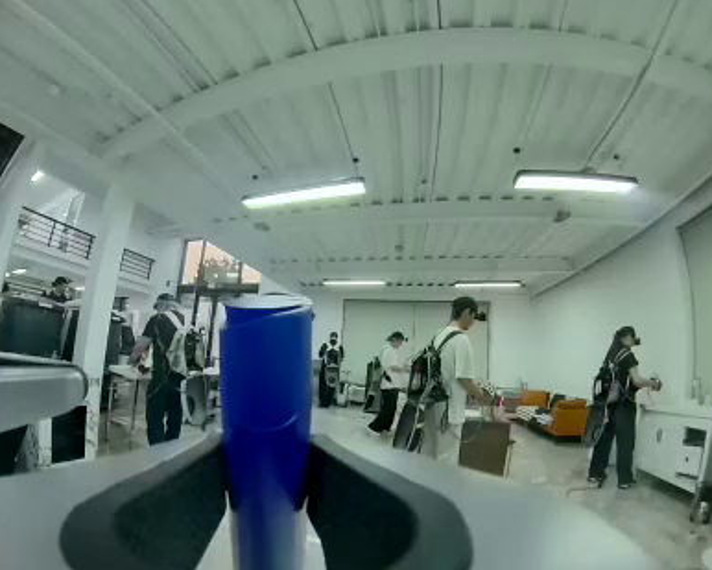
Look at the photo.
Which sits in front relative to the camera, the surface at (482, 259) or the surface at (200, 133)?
surface at (200, 133)
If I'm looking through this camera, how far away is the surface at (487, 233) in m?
4.15
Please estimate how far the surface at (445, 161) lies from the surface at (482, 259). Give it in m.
2.91
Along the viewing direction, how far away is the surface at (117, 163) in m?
2.06
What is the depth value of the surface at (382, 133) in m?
2.28
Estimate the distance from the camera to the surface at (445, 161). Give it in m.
2.63
